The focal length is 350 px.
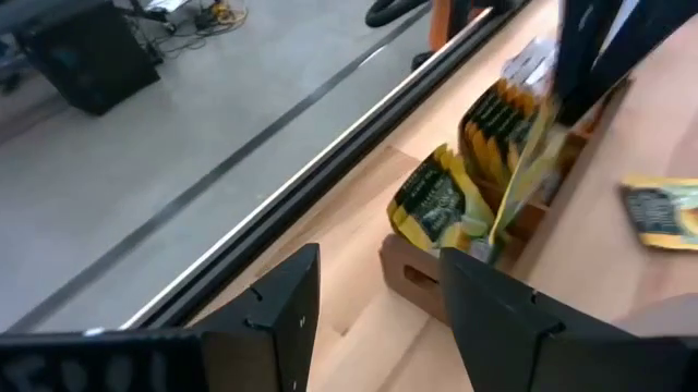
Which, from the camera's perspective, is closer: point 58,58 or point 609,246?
point 609,246

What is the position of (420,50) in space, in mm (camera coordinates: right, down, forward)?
(378, -824, 1949)

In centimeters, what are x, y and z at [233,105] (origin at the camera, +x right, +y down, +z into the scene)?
(-64.8, -51.8, 193.3)

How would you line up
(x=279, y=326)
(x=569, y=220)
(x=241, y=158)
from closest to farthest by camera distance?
(x=279, y=326)
(x=569, y=220)
(x=241, y=158)

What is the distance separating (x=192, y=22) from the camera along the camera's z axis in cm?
265.2

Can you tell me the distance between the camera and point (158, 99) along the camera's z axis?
2090 millimetres

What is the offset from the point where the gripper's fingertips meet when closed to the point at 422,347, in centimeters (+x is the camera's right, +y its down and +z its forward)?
(3.5, 7.6, 11.5)

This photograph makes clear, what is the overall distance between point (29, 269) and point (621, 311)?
6.315ft

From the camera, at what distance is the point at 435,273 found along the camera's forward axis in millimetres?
194

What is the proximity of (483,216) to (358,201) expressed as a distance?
0.109 meters

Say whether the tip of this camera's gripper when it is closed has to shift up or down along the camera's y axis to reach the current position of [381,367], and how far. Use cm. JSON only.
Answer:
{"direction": "down", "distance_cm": 8.7}

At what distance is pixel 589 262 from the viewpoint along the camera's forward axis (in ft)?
0.792

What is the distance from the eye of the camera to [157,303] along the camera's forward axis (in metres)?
0.257

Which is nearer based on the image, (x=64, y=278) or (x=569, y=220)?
(x=569, y=220)

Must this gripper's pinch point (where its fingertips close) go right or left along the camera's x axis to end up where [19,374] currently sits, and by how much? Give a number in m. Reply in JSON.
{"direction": "left", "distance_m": 0.044}

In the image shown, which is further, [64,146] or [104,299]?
[64,146]

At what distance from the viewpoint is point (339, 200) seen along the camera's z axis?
0.310 m

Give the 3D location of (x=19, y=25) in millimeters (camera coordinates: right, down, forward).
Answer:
(-1630, -851, 1718)

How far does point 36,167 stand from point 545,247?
2.436 metres

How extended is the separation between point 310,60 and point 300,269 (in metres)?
2.188

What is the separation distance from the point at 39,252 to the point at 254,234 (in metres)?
1.738

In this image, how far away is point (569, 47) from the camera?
0.417 ft

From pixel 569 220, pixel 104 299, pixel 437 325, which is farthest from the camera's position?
pixel 104 299

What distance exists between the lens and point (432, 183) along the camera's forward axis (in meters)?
0.220

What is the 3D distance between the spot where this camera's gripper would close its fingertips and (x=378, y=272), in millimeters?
157

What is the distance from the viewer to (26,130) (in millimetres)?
2114

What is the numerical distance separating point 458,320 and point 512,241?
7.19 inches
